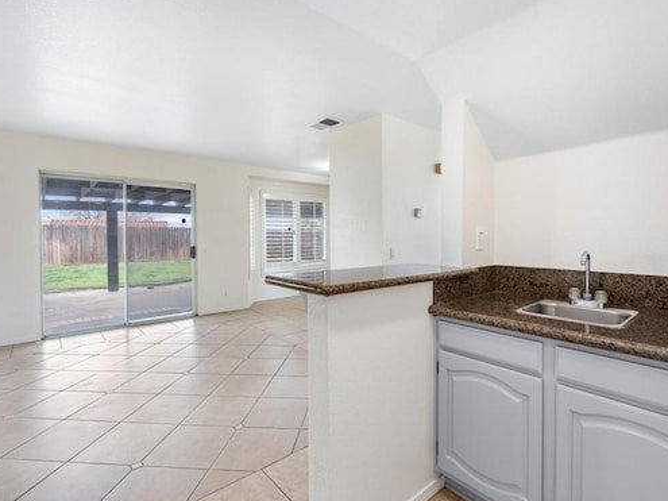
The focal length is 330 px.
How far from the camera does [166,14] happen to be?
171 centimetres

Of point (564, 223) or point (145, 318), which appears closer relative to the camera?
point (564, 223)

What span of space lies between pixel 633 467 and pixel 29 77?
13.0 ft

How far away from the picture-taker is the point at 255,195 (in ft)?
19.4

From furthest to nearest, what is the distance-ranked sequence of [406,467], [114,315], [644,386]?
[114,315] → [406,467] → [644,386]

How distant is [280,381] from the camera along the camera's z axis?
2923 mm

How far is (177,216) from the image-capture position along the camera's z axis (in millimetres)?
5016

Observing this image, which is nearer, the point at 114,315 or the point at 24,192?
the point at 24,192

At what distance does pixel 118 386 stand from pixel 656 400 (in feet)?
11.2

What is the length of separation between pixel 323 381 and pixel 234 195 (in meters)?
4.66

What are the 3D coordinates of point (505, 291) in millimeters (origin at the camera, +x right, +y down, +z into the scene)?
(1054, 244, 1991)

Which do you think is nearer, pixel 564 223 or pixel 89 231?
pixel 564 223

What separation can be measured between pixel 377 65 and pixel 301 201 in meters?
4.43

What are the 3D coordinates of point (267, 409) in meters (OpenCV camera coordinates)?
(-0.47, 1.14, 2.45)

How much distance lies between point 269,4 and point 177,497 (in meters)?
2.42

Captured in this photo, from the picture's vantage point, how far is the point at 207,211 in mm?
5175

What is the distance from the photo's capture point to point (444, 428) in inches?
61.2

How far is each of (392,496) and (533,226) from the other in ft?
5.19

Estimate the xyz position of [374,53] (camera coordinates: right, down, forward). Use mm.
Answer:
(259, -1244, 2026)

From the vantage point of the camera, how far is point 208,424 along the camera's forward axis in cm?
227

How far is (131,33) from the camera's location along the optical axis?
187 cm

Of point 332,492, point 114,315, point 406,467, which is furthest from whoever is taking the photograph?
point 114,315

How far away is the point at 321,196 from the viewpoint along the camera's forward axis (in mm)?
6764
